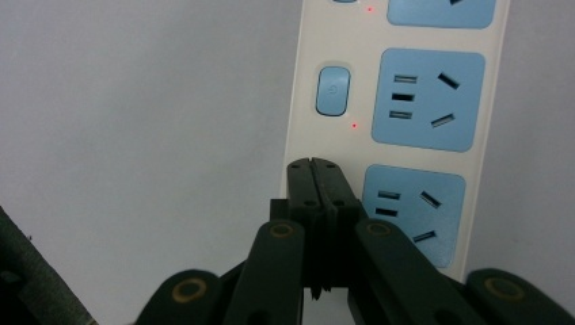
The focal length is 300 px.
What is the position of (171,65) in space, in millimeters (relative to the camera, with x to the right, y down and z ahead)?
(-62, -52, 156)

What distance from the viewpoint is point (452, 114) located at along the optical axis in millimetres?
103

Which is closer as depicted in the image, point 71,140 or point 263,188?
point 263,188

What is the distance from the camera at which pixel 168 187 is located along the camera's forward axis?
15.9 centimetres

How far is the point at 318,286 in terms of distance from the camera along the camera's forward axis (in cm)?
8.1

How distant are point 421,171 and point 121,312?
17.7 centimetres

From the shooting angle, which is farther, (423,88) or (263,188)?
(263,188)

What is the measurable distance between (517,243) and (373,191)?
0.246ft

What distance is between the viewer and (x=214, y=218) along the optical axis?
0.506ft

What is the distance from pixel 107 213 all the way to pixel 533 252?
213 mm

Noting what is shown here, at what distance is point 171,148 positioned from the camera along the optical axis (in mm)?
157

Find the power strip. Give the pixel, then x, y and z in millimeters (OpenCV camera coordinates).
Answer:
(299,102), at (4, -23, 113)

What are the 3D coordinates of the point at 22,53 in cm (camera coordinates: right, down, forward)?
(-15.7, -6.5, 17.4)

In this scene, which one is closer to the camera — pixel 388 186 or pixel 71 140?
pixel 388 186

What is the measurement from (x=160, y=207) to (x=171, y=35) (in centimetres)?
9.2

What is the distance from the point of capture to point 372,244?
6.7cm

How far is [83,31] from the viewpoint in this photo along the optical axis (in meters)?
0.165

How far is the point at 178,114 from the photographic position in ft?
0.511
